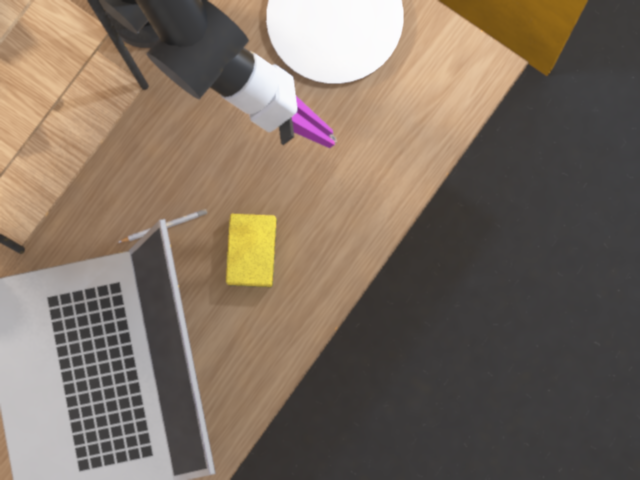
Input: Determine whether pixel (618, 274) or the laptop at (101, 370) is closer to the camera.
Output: Comparing pixel (618, 274) with the laptop at (101, 370), the nearer to the camera is the laptop at (101, 370).
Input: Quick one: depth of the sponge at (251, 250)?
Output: The distance from the camera to the sponge at (251, 250) comes out to 218 cm.
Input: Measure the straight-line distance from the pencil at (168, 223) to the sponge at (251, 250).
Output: The Euclidean distance from the pencil at (168, 223) to the sponge at (251, 250) measures 14 cm.
